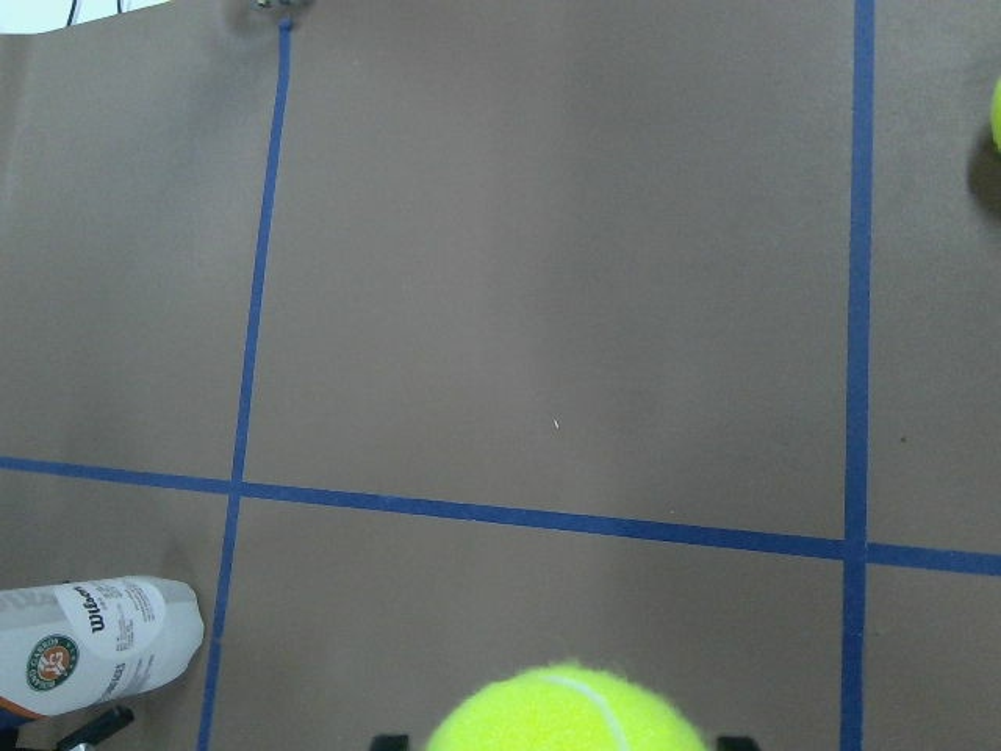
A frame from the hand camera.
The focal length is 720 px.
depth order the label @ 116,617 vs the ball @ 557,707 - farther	label
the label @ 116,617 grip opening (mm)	61
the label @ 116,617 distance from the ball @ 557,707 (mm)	390
